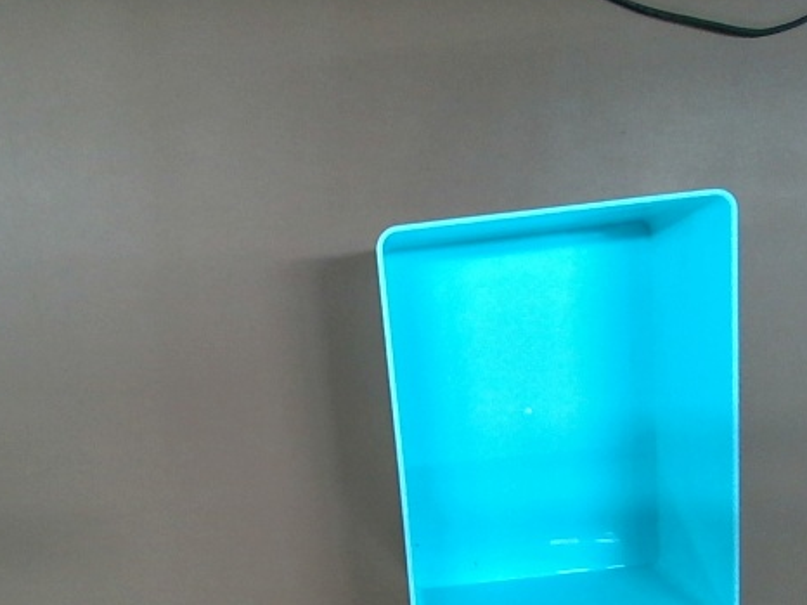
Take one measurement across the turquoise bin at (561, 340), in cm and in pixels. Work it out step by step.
Actual size: about 25.1 cm
Edges: (397, 442), (738, 409)
Apparent size = sqrt((738 - 397)^2 + (442 - 409)^2) = 343 px
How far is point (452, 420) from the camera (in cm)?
56.6
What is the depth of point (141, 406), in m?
0.57
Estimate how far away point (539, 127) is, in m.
0.52
